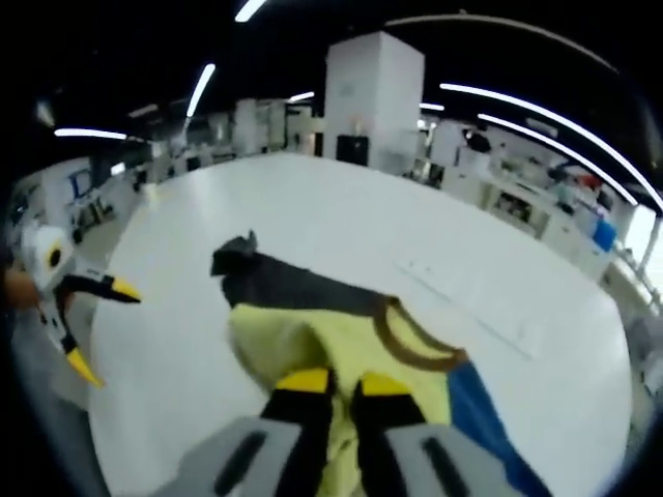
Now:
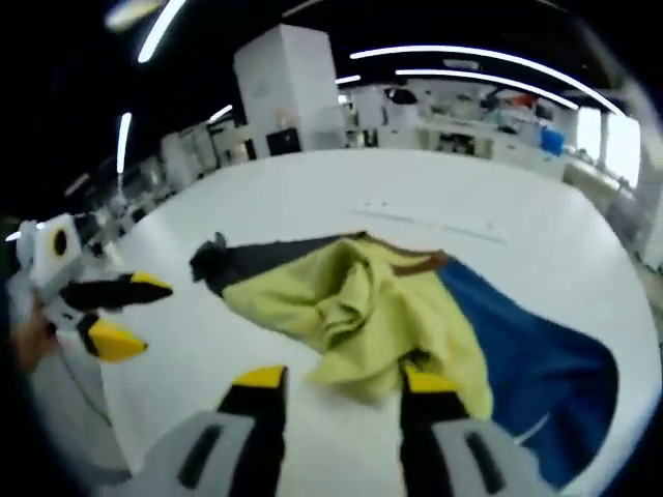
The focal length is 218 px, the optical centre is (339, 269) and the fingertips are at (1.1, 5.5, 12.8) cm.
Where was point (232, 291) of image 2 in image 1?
[241, 312]
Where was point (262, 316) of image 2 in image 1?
[260, 359]
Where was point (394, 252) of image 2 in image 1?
[417, 334]
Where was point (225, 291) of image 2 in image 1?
[236, 306]
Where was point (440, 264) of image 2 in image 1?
[456, 366]
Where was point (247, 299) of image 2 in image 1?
[252, 330]
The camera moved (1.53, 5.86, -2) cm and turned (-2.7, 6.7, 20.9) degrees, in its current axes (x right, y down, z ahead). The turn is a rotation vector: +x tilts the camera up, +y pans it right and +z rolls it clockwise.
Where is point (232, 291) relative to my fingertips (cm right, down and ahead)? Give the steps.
Match in image 1: (241, 312)
Lens distortion: too large to triangulate
Estimated depth ≈ 25.4 cm
Right of the camera ≈ -13.7 cm
Down from the camera ≈ 2.8 cm
From the fingertips = (right, down, depth) - fingertips = (-13.7, 2.8, 25.4) - (1.1, 5.5, 12.8) = (-14.8, -2.7, 12.6) cm
Would the fingertips close on that exact spot? no
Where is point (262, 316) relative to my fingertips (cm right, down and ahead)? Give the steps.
Match in image 1: (260, 359)
Lens distortion: too large to triangulate
Estimated depth ≈ 22.5 cm
Right of the camera ≈ -8.4 cm
Down from the camera ≈ 5.1 cm
From the fingertips = (right, down, depth) - fingertips = (-8.4, 5.1, 22.5) - (1.1, 5.5, 12.8) = (-9.5, -0.4, 9.7) cm
Would the fingertips close on that exact spot? no
